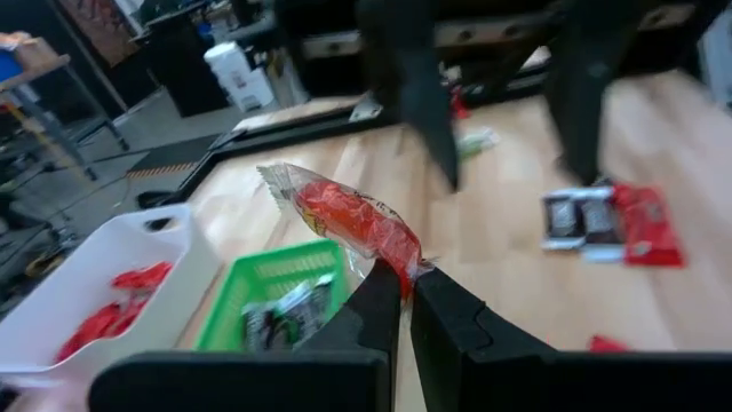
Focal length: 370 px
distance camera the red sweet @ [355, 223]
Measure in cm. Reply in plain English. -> The scene depth at the red sweet @ [355, 223] is 10.9 centimeters.
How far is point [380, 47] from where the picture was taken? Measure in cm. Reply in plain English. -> The distance from the camera to point [380, 47] is 15.4 centimeters.
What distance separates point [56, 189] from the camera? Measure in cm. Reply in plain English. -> The camera sees point [56, 189] at a depth of 375.6 centimeters.
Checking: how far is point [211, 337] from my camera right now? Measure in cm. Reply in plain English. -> Point [211, 337] appears at a camera distance of 29.2 centimeters.
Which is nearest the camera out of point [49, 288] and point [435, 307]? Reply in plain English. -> Looking at point [49, 288] and point [435, 307], what sits nearer the lens is point [435, 307].
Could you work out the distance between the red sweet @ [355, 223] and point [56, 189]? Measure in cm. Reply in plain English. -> In the real scene, the red sweet @ [355, 223] and point [56, 189] are separated by 485.9 centimeters, point to point.
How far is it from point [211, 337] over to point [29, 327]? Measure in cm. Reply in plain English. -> The Euclidean distance from point [211, 337] to point [29, 327] measures 21.8 centimeters.
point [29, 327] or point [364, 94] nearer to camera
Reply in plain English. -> Between point [29, 327] and point [364, 94], the one closer to the camera is point [364, 94].
